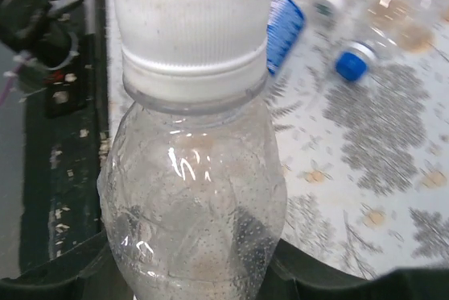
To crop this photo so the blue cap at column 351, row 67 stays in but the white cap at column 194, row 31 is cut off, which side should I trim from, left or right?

Left.

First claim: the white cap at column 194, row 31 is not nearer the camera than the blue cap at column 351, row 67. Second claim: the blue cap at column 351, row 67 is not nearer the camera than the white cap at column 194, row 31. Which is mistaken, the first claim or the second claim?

The first claim.

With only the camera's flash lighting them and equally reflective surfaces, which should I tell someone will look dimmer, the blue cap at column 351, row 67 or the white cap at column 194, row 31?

The blue cap.

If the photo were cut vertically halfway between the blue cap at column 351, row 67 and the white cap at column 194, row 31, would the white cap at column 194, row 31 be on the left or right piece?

Left.

